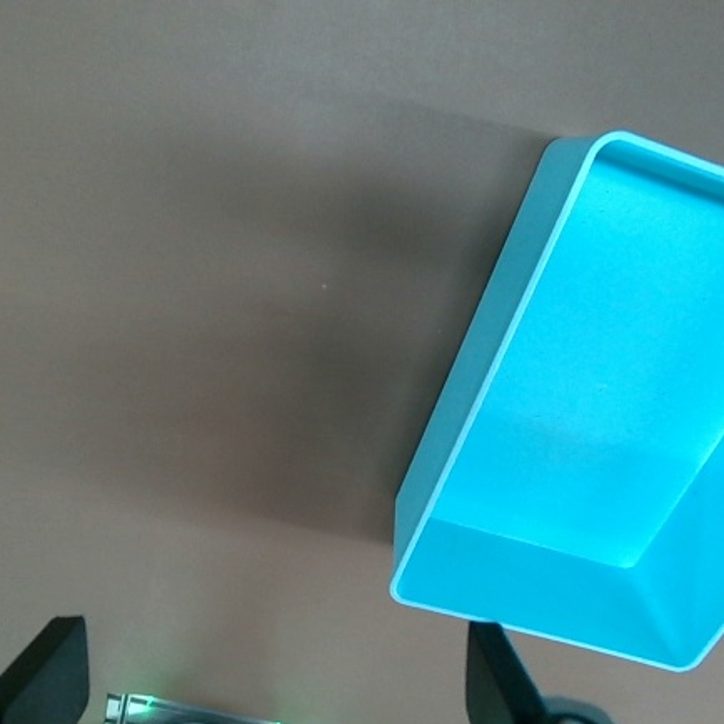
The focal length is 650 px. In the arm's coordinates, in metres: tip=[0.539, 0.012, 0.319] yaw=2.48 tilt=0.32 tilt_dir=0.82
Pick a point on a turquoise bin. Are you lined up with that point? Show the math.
Turquoise bin: at (639, 437)
Spot straight below the gripper: (318, 294)
Error right in the image ~ 0.247 m
Error up in the image ~ -0.113 m
Image right, in the arm's axes = (cos(yaw), sin(yaw)) = (cos(2.48), sin(2.48)) = (-0.789, 0.614)
Image up, in the arm's axes = (-sin(yaw), cos(yaw)) = (-0.614, -0.789)
Move = error right * image right + error up * image up = 0.247 * (-0.789, 0.614) + (-0.113) * (-0.614, -0.789) = (-0.126, 0.241) m
Goal = tip + move = (0.539, 0.012) + (-0.126, 0.241) = (0.413, 0.253) m
Length of the move = sqrt((-0.126)**2 + 0.241**2) = 0.272 m
Lined up (within 0.02 m)? 0.272 >= 0.02, so no
